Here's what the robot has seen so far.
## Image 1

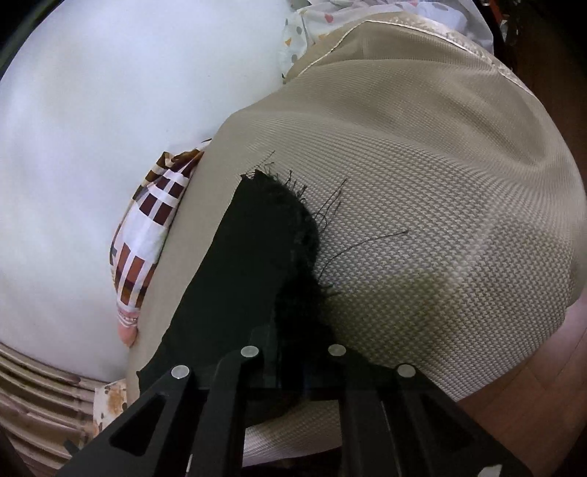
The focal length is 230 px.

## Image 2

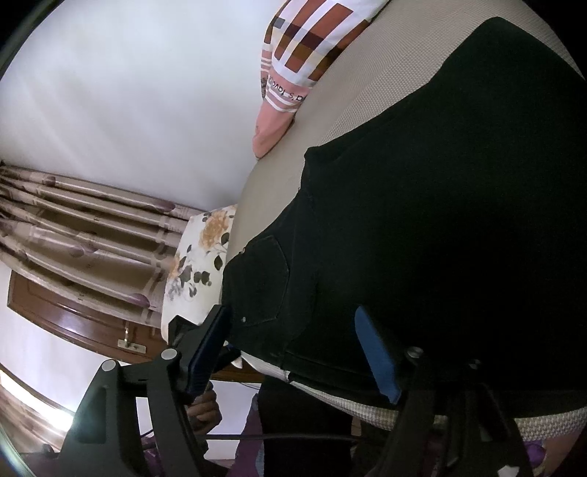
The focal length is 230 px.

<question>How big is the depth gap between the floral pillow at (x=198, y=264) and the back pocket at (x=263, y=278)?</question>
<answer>19.8 inches</answer>
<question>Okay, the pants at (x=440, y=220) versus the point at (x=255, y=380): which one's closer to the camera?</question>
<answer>the pants at (x=440, y=220)</answer>
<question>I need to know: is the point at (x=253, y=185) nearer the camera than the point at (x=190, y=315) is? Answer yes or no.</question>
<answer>yes</answer>
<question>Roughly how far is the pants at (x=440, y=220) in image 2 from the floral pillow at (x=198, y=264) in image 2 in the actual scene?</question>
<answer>32.5 inches</answer>
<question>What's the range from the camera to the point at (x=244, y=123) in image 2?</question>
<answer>26.6 inches</answer>
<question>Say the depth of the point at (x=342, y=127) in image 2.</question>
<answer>9.4 inches</answer>
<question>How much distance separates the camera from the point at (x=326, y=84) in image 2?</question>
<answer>11.9 inches</answer>
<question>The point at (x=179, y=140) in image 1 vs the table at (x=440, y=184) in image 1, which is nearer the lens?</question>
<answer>the table at (x=440, y=184) in image 1</answer>
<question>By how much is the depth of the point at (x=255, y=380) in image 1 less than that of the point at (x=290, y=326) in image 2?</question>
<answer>5.8 inches</answer>
